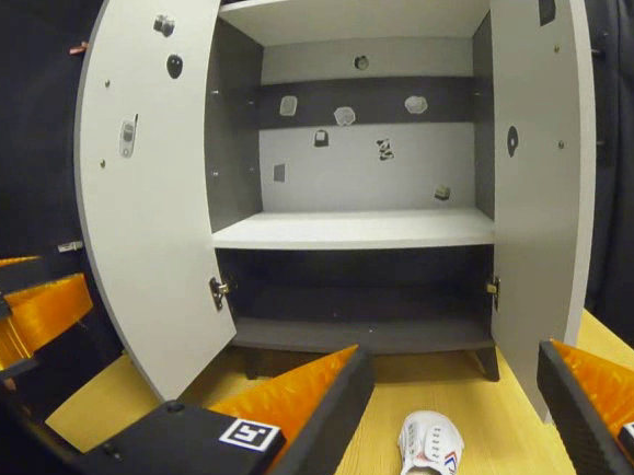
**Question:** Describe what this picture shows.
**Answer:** A white and dark grey cabinet stands with its doors open and its shelves empty, with a white shoe on the wooden floor in front of it and orange and black gripper parts at the edges of the view.

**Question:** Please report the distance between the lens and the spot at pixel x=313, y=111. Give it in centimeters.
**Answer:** ~75.7 cm

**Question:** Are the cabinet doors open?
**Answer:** Yes, both cabinet doors are open.

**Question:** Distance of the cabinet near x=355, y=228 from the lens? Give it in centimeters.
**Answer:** ~60.8 cm

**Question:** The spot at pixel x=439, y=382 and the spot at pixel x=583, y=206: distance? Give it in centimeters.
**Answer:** ~51.3 cm

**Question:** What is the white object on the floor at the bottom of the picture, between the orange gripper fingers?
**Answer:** It is a white shoe.

